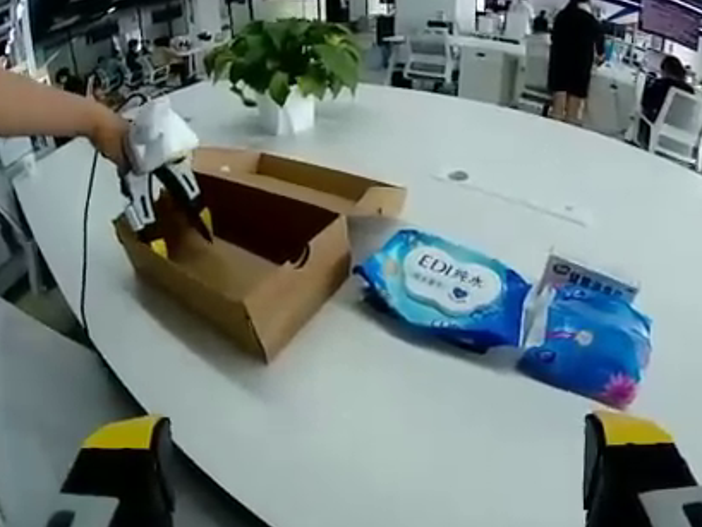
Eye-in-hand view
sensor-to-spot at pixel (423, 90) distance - 327.0 centimeters.
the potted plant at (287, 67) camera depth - 70.8 centimeters.
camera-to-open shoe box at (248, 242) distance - 50.2 centimeters.
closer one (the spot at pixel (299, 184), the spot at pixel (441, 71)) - The spot at pixel (299, 184).
